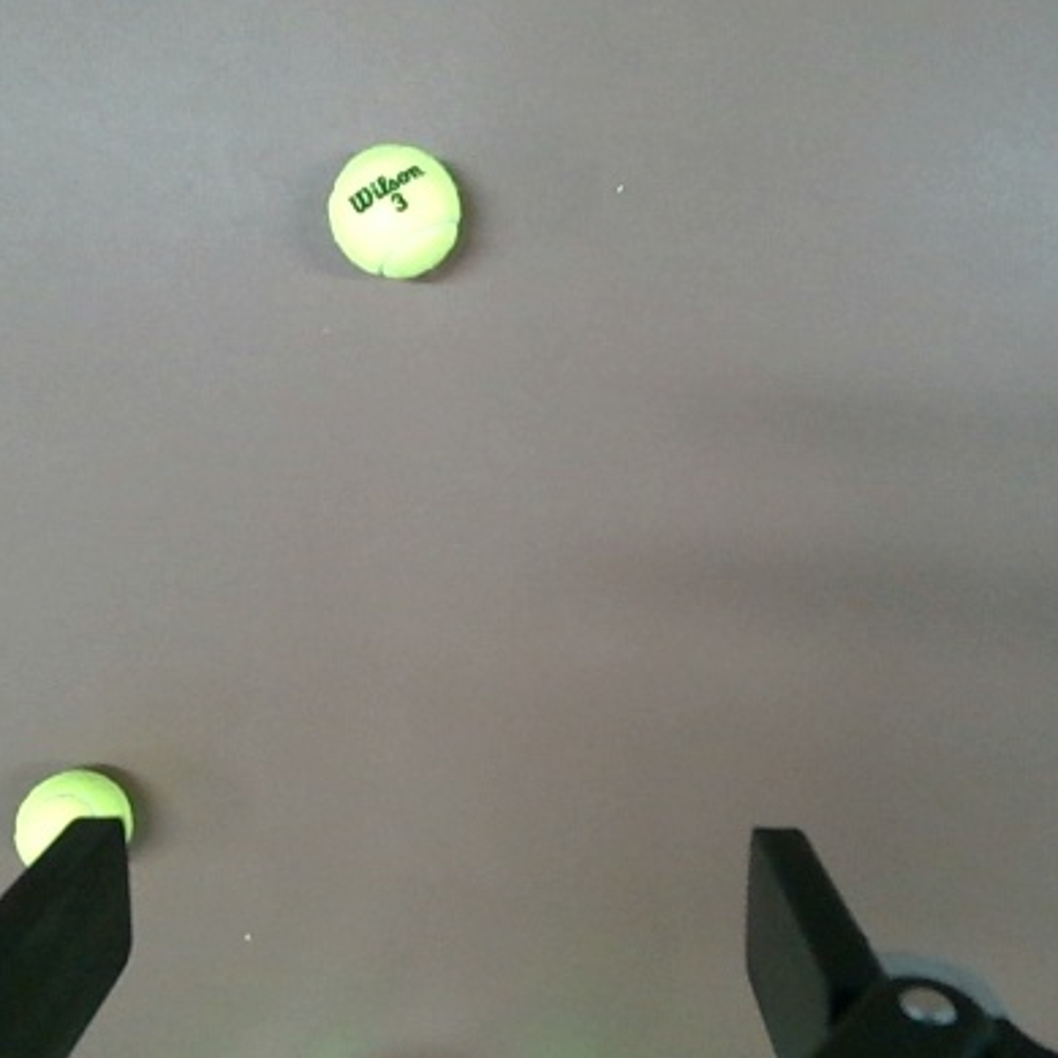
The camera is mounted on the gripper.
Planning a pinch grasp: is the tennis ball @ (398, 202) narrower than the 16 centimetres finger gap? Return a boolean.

true

